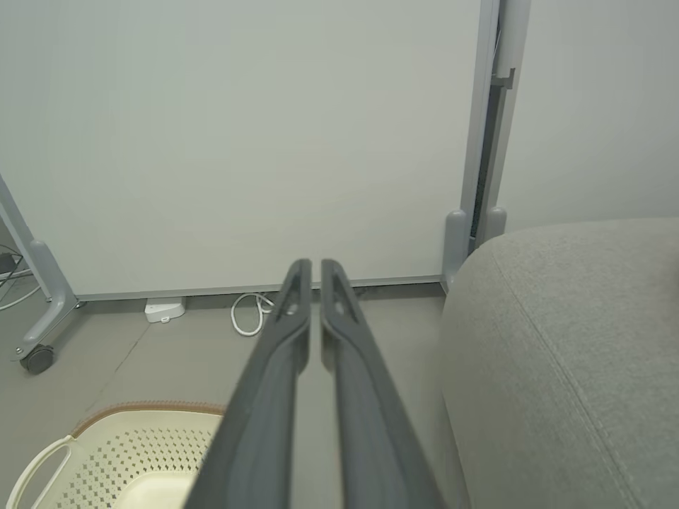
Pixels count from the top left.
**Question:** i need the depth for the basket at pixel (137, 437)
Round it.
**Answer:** 49 centimeters.

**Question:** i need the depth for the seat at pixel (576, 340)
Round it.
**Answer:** 28 centimeters.

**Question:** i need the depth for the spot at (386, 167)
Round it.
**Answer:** 67 centimeters.

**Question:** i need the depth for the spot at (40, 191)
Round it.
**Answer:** 69 centimeters.

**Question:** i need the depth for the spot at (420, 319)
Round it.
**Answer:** 80 centimeters.

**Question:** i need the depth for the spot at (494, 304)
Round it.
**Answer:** 36 centimeters.

